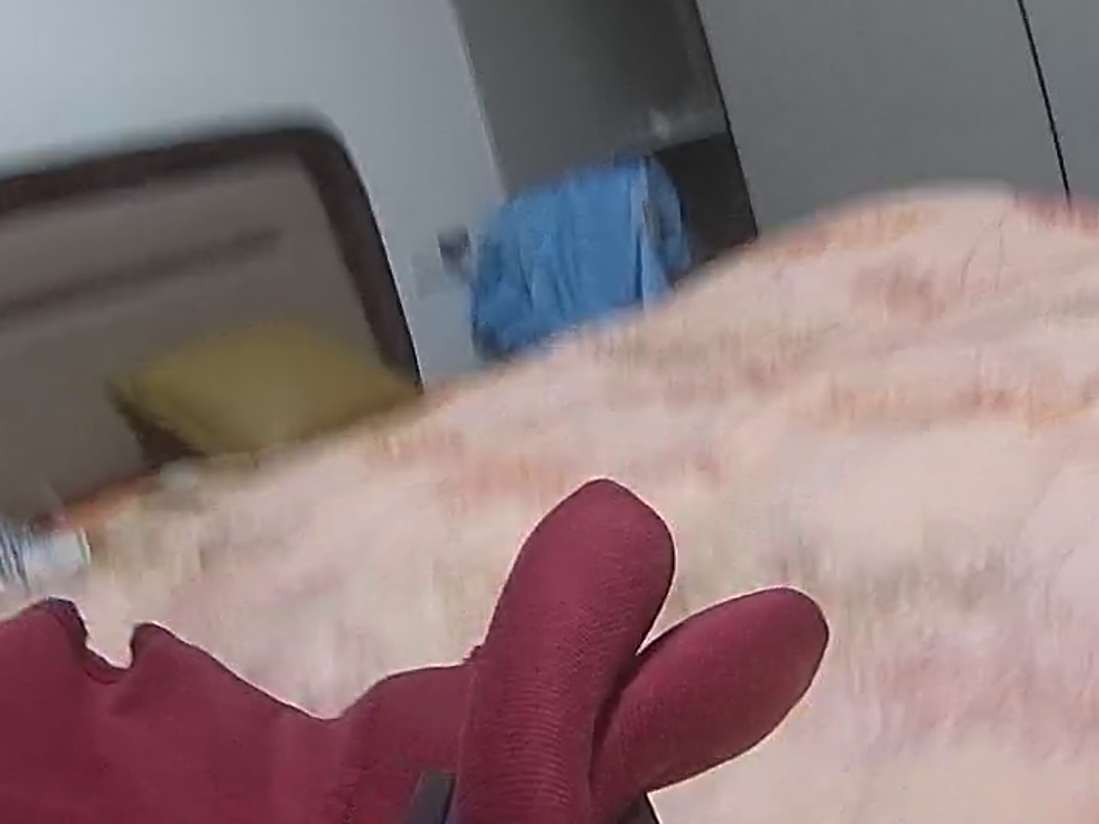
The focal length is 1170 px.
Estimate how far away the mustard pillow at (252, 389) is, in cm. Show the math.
True size: about 38.2 cm
Endpoints: (139, 418), (374, 359)
Size in the image = sqrt((374 - 139)^2 + (418 - 359)^2) = 242 px
Distance from the camera = focal length * true size / size in the image = 1170 * 38.2 / 242 = 184.7 cm
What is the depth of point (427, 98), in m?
2.641
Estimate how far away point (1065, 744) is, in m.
0.318
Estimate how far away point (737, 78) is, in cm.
276.3
